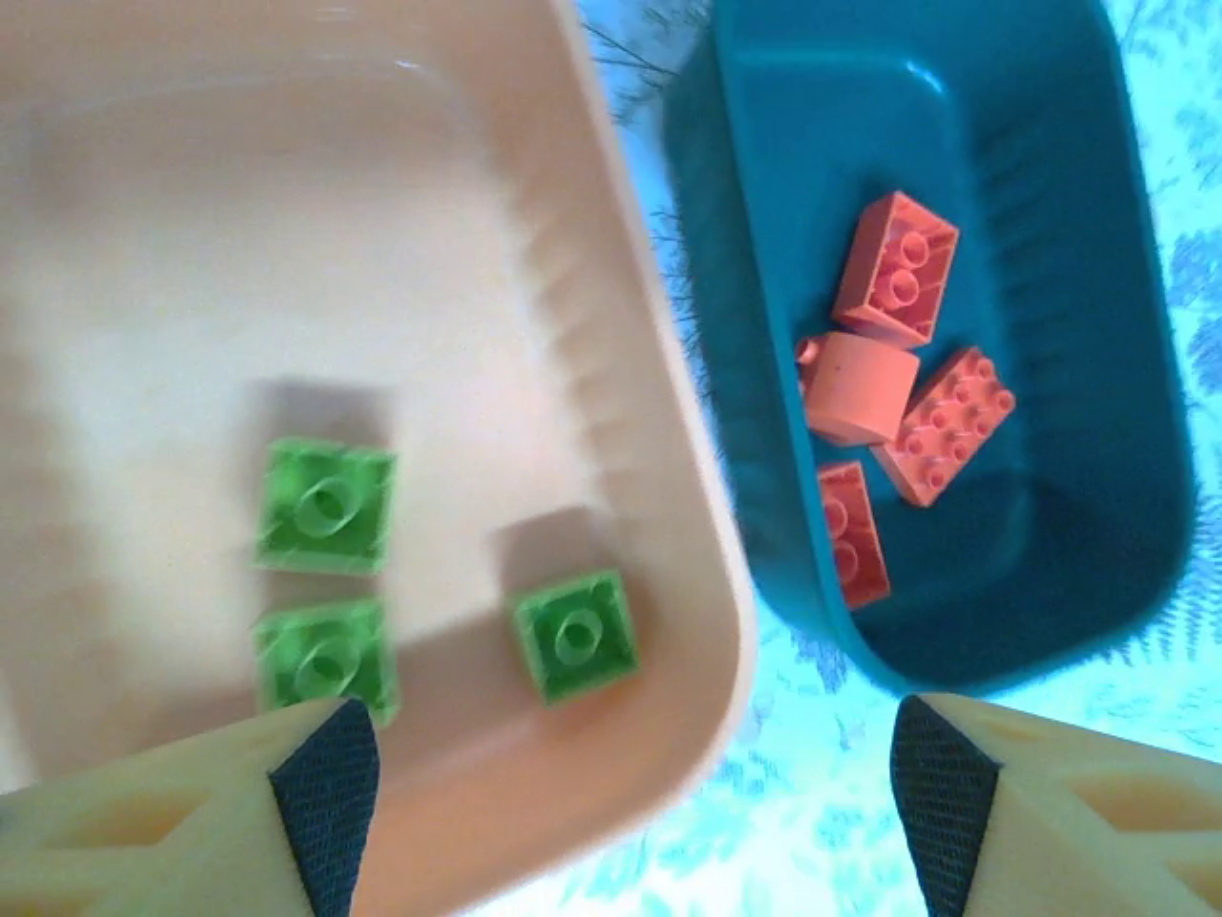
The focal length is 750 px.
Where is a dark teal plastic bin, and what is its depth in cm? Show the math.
Location: (1072, 287)
Edges: (706, 373), (1162, 291)
Size in pixels = √((1162 − 706)² + (373 − 291)²) = 463 px
Real size ≈ 16.5 cm
Distance from the camera = focal length × real size ÷ size in pixels = 750 × 16.5 ÷ 463 = 26.7 cm
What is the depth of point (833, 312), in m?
0.276
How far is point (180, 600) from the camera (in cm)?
19.9
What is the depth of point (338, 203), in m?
0.221
